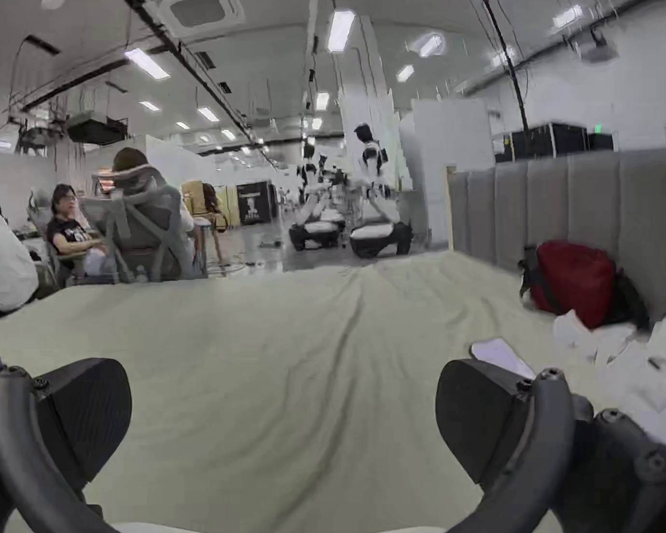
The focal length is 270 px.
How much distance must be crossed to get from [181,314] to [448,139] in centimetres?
314.2

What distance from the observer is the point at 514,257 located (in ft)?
2.527

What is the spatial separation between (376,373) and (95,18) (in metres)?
6.225

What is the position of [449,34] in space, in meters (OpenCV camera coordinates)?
(3.490, -5.911, 5.196)

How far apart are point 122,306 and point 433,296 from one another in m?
1.022

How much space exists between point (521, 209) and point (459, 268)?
0.304 m

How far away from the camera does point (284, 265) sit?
3.237 m

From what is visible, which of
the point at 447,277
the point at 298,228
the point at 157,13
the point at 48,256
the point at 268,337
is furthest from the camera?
the point at 298,228

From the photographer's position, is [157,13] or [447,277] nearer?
[447,277]

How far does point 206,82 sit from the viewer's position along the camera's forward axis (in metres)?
4.853

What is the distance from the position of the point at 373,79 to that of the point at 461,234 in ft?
18.664

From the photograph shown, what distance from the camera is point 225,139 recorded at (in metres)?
7.035

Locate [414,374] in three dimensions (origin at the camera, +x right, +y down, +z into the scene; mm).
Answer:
(142, 184, 439)

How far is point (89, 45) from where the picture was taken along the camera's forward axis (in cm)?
258.0

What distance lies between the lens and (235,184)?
282.23 inches

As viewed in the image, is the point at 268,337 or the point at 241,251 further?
the point at 241,251

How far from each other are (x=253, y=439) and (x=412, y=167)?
3.515 m

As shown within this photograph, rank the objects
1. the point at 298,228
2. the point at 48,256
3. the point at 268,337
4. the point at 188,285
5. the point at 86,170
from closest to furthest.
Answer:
1. the point at 268,337
2. the point at 188,285
3. the point at 48,256
4. the point at 298,228
5. the point at 86,170

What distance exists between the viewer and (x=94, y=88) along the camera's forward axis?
4166mm

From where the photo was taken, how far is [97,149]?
503.5 centimetres

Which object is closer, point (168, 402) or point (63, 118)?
point (168, 402)

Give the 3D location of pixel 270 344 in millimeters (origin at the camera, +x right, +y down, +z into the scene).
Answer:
(-130, 172, 573)

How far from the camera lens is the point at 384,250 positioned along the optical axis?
3.025 meters
